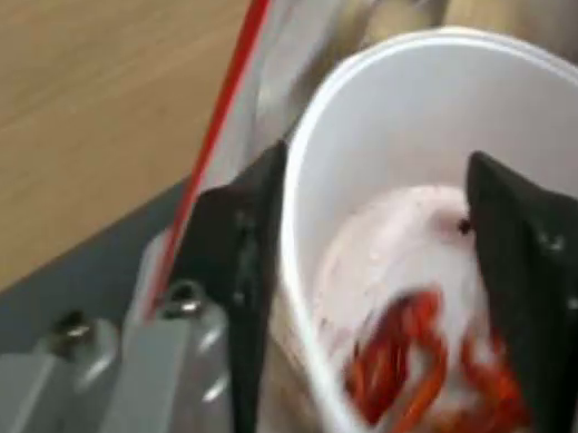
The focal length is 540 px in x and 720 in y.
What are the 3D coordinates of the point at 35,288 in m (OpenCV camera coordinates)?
(-0.172, 0.037, 0.385)

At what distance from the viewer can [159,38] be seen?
49.0 cm

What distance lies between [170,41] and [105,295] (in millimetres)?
191

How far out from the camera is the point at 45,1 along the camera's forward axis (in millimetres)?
505

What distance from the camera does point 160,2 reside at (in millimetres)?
509

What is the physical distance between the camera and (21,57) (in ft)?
1.561

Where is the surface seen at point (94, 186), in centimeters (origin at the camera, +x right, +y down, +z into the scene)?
(-14.6, -1.7, 42.2)

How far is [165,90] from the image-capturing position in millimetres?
464

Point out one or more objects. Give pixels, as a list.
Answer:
- tilted white bowl (469, 115)

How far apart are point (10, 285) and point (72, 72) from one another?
15.1cm

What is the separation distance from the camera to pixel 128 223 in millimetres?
407

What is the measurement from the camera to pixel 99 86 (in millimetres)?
463

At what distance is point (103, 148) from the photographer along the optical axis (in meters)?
0.437

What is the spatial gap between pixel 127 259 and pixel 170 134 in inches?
3.55
